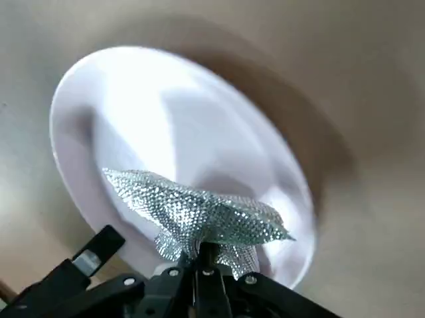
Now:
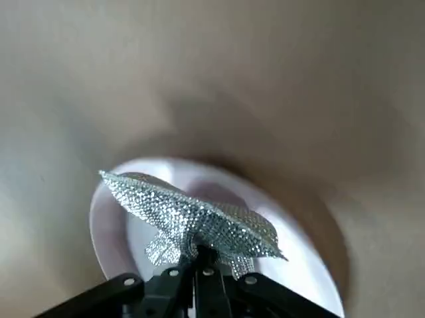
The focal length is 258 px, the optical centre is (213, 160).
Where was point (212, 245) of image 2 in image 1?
moved
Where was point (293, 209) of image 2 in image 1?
[265, 100]
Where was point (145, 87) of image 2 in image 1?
out of view
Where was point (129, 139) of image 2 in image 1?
[84, 35]
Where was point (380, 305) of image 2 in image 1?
[354, 207]
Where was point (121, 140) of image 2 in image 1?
[75, 38]
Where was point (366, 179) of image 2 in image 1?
[348, 47]
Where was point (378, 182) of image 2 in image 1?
[361, 49]
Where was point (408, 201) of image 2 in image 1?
[395, 70]
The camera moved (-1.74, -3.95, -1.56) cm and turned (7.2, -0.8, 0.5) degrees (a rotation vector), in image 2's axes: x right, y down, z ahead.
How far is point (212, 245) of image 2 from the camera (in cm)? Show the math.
Match in image 1: it moved, so can't triangulate
Depth by eye ≈ 13.0 cm
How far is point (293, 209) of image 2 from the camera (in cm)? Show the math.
Match in image 1: (265, 100)
Lens distortion: small
Without the rotation = (265, 100) rotated by (-7.2, 0.8, -0.5) degrees = (267, 133)
Parallax in y = 133 − 209 = -76 px
Pixels from centre = 133 − 160 = -27 px
Depth = (focal length × move down − pixels from centre × move ahead) / parallax = (258 × (-3.95) − (-27) × (-1.56)) / (-76) = (-1019.1 − 42.12) / (-76) = -1061.22 / (-76) = 14.0 cm
